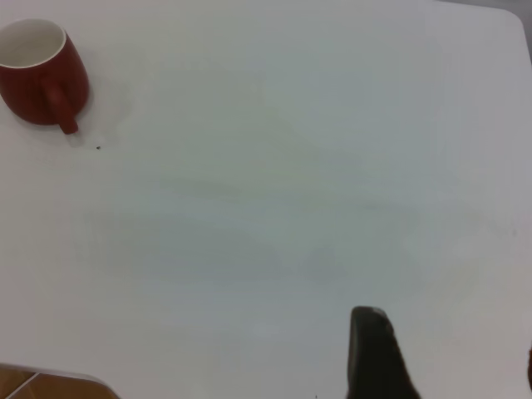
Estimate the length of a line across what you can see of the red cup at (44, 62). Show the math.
True size ≈ 10.8 cm
Edge pixels: (44, 20), (44, 124)
Size in the image = 124 − 20 = 104 px
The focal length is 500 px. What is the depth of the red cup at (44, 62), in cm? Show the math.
Depth = focal length × true size / size in the image = 500 × 10.8 / 104 = 51.9 cm
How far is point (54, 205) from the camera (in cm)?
52.0
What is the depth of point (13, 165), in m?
0.543
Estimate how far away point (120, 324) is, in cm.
46.0
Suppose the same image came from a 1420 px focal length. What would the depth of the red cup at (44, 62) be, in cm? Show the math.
Depth = focal length × true size / size in the image = 1420 × 10.8 / 104 = 147.5 cm
